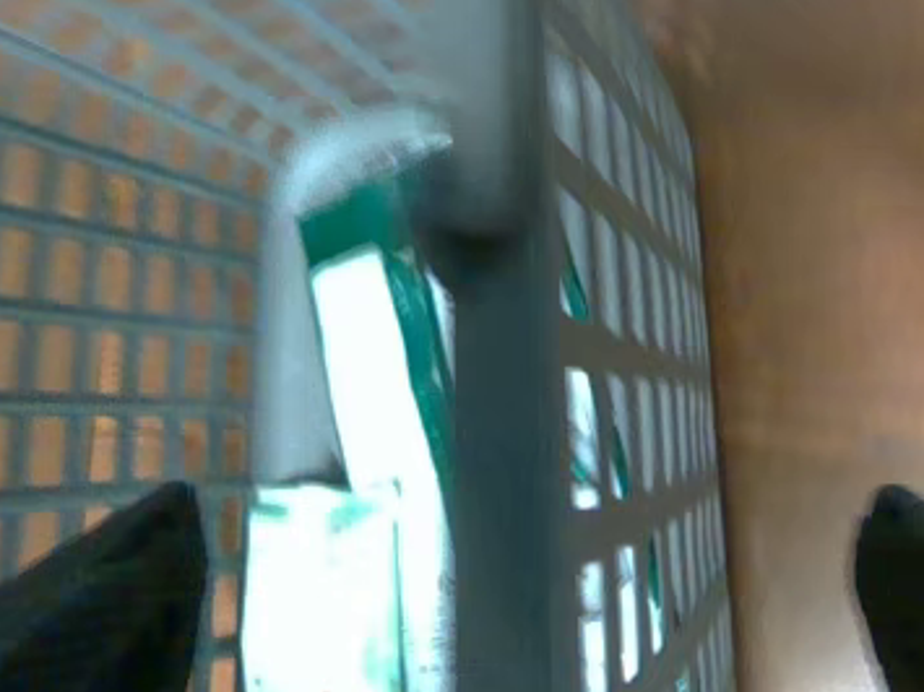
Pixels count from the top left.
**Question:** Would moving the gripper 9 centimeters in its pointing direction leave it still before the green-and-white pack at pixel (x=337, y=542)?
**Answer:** Yes

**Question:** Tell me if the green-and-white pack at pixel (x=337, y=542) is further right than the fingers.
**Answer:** No

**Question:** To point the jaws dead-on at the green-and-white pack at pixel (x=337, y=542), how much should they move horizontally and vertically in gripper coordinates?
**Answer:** 8.2 centimeters to the left, then 21.3 centimeters down

